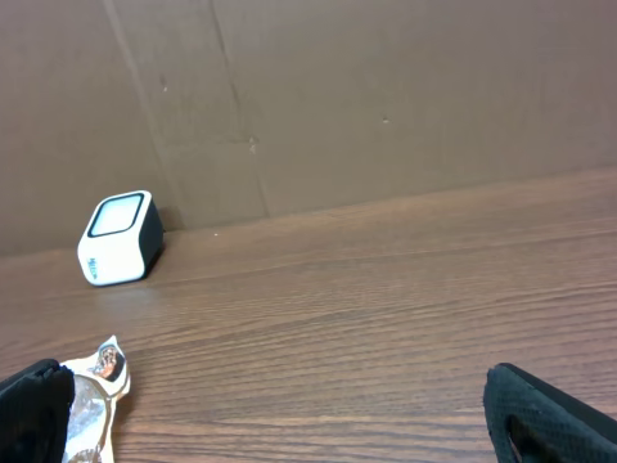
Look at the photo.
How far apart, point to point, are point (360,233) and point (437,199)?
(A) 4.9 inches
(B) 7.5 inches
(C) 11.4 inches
(A)
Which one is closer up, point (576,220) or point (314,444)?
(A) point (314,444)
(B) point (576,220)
(A)
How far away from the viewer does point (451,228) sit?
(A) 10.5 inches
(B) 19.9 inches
(B)
